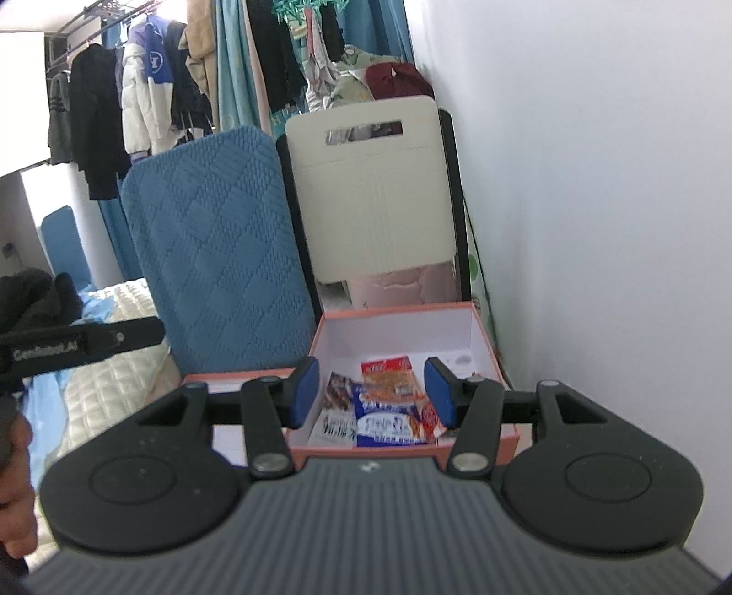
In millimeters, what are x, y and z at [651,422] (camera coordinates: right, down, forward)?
(403, 196, 343)

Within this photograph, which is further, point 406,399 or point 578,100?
point 406,399

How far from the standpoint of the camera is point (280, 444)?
2.43 inches

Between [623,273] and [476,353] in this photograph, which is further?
[476,353]

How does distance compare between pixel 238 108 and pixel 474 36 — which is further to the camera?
pixel 238 108

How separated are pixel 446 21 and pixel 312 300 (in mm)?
946

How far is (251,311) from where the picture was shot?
2.045ft

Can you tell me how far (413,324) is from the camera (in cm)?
66.5

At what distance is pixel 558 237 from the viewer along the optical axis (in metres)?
0.578

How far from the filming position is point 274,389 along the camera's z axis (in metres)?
0.091

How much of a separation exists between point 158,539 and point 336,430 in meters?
0.523

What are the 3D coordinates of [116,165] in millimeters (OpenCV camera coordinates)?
(-1425, -673, 1403)

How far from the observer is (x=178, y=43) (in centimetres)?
102.8

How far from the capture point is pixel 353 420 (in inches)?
21.43

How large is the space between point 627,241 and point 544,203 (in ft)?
0.825

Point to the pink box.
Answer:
(481,330)

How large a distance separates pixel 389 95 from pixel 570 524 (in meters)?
1.429

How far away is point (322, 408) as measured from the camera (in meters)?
0.551
